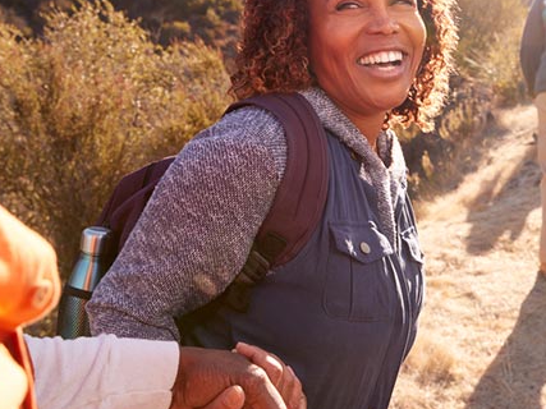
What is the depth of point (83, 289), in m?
1.455
